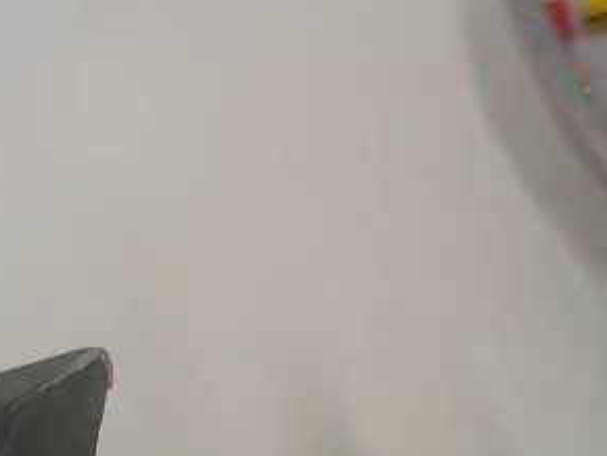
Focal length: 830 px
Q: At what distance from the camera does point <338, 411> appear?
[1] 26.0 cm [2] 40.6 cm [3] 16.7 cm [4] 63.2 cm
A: 3
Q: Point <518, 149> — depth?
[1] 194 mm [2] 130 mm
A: 1
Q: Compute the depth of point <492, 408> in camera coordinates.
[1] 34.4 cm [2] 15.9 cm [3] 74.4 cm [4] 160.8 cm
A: 2
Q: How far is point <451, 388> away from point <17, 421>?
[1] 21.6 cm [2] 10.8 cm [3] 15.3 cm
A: 2
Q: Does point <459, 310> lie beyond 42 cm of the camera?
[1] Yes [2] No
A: 2
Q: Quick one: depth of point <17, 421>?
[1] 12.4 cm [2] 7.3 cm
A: 2
